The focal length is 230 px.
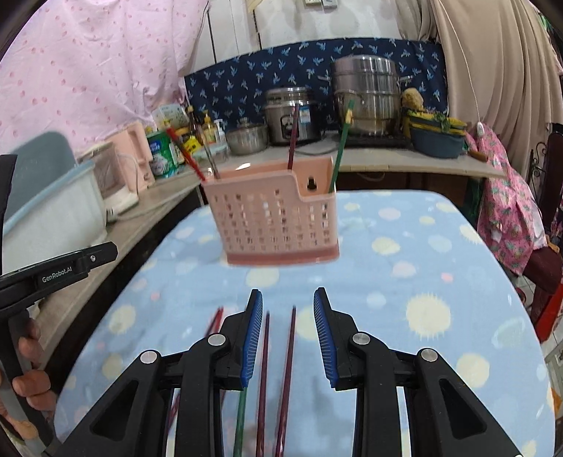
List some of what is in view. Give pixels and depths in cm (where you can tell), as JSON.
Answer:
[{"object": "rice cooker", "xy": [289, 115]}, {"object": "light blue cloth", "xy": [414, 280], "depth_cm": 27.3}, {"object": "pink holder", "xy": [275, 217], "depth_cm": 31.7}, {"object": "stacked steel pot", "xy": [366, 94], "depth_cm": 67.7}, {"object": "green loose chopstick", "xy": [240, 427], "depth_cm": 15.4}]

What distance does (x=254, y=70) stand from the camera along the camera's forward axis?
1.006m

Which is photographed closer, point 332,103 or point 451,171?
point 451,171

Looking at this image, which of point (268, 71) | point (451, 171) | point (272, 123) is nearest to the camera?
point (451, 171)

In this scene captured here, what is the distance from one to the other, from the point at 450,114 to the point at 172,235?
128.1cm

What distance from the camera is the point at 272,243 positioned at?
341 mm

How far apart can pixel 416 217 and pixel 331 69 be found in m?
0.706

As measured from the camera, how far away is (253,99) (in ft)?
3.665

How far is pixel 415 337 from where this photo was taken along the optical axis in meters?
0.203

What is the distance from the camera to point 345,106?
76.5cm

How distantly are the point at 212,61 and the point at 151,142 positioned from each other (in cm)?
75.6

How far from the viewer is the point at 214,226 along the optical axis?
1.678ft

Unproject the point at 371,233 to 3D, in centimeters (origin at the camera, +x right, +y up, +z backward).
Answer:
(16.0, -0.8, -38.4)

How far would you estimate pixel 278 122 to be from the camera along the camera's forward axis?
35.18 inches

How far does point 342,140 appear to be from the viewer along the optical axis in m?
0.300

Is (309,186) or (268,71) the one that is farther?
(268,71)

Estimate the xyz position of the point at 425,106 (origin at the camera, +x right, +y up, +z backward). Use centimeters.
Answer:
(70.3, 61.9, -84.8)

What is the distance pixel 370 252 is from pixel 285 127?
727 millimetres
